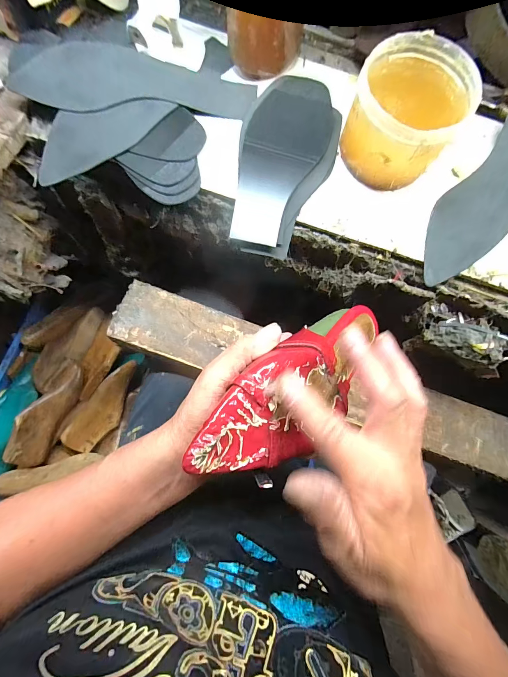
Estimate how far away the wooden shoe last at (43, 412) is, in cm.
66.0
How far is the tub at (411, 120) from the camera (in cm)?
30.7
